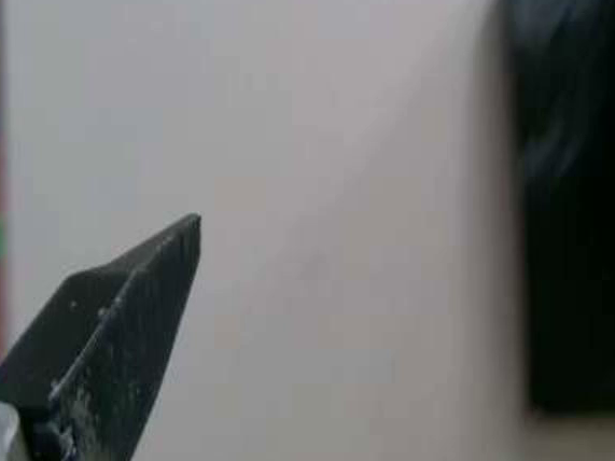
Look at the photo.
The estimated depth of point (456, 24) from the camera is 427 mm.
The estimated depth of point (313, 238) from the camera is 452 mm.
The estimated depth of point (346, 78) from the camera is 443 mm.
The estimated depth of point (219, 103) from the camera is 461 mm.
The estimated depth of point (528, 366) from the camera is 408 mm.
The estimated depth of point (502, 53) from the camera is 419 mm.
